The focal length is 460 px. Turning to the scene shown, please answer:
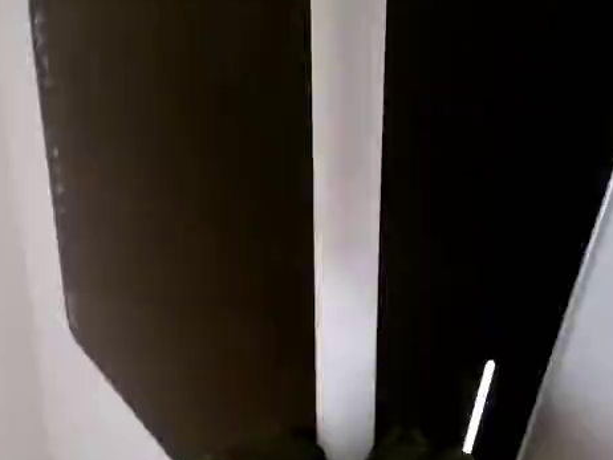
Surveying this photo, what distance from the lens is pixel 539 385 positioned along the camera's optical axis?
0.09 meters

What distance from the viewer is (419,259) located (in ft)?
0.34

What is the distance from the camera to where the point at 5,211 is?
1.226ft

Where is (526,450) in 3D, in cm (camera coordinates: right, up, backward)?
(4.6, -4.6, -10.0)

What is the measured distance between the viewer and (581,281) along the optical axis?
0.287 ft

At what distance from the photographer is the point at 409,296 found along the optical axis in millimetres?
108

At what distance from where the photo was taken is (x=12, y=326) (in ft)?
1.32

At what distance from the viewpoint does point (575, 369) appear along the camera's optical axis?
9.1cm

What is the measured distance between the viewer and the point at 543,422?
0.10 m

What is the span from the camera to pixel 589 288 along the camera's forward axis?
8.7cm
